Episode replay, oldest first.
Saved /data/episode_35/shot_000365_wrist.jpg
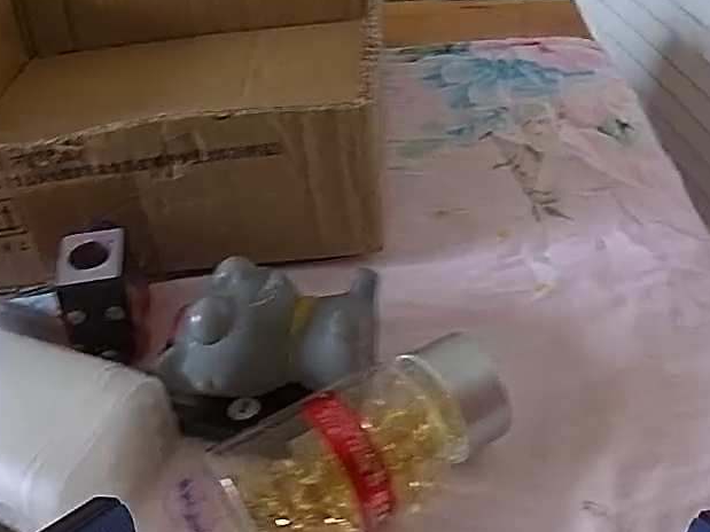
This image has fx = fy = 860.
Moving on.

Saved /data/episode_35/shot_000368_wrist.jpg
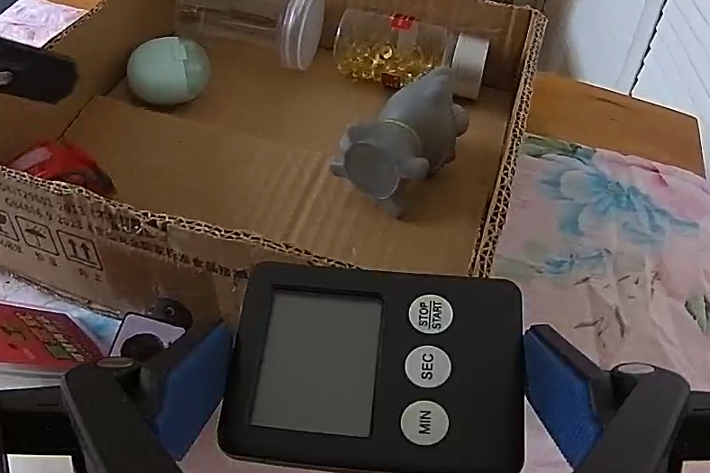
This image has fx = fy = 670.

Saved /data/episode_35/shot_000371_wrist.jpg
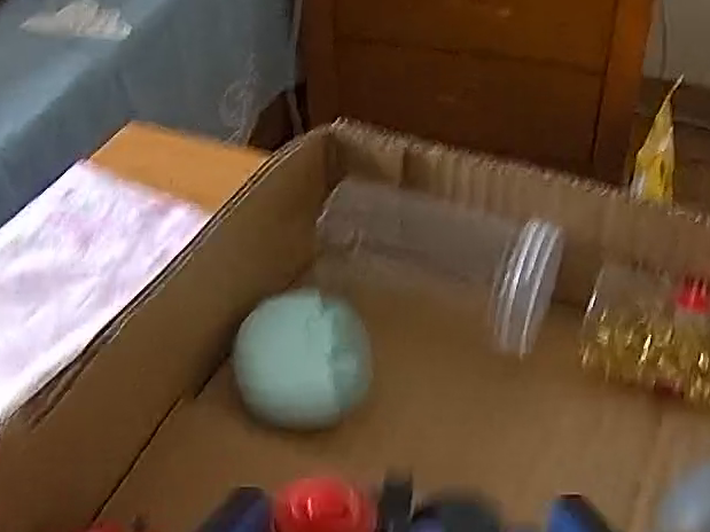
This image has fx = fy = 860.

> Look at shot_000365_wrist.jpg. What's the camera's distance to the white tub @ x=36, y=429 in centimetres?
25.4 centimetres
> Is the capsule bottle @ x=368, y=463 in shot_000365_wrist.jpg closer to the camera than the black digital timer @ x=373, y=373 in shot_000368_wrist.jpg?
nope
